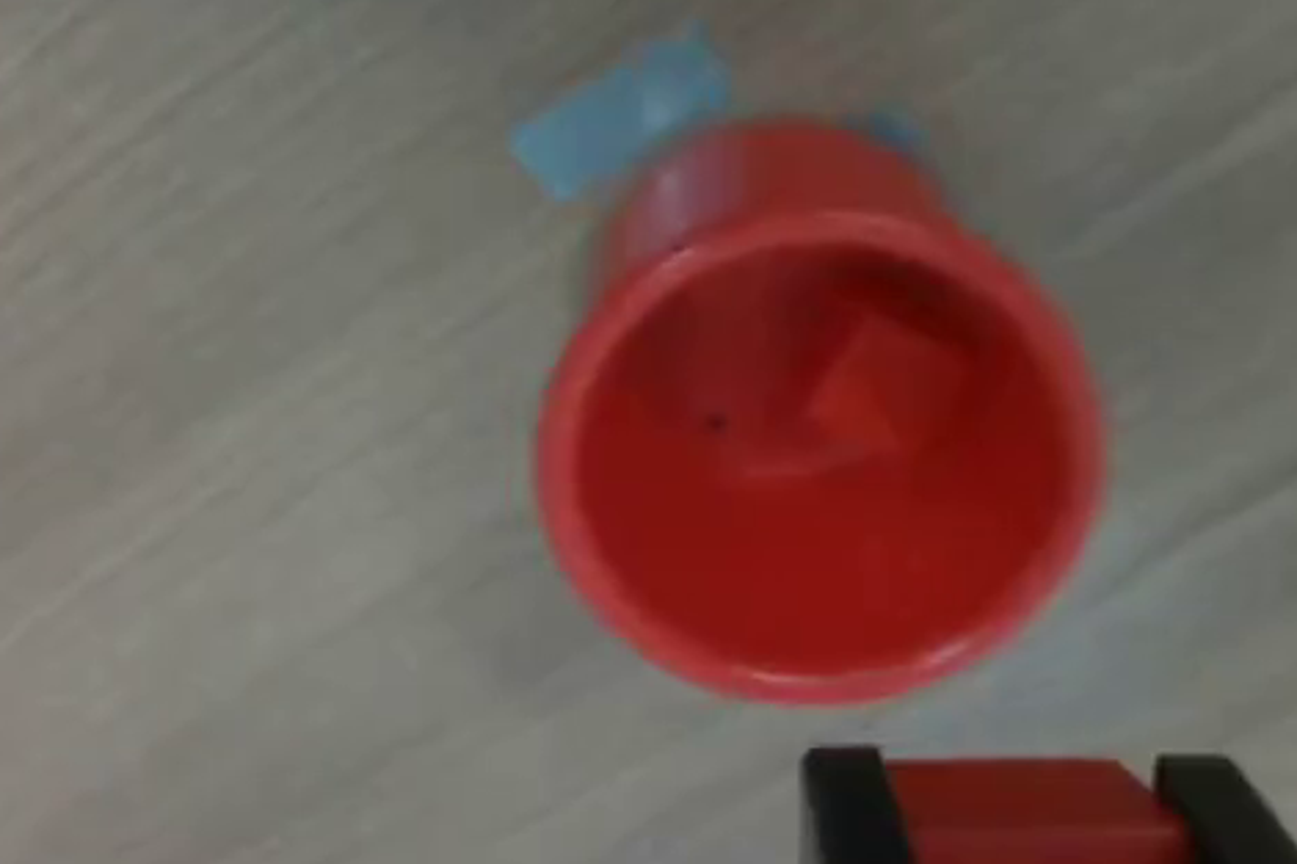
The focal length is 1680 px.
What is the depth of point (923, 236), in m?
0.268
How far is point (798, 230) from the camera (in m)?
0.267
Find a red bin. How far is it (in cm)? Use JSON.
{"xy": [826, 434], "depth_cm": 35.4}
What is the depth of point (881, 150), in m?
0.331
